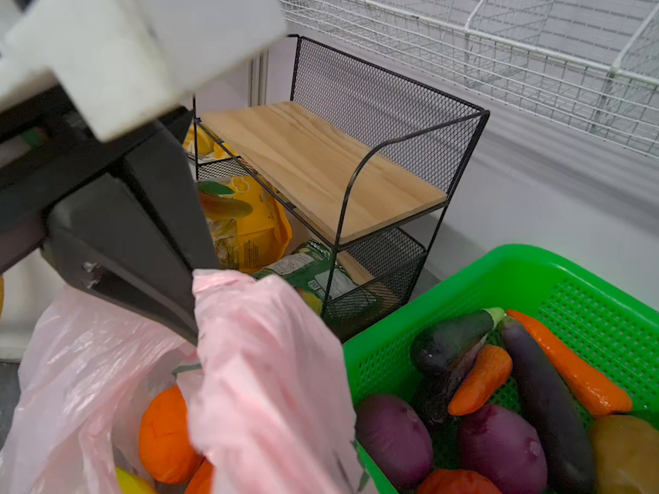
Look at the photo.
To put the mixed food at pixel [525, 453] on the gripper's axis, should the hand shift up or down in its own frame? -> Down.
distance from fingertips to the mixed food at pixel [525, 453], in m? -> Approximately 0.299 meters.
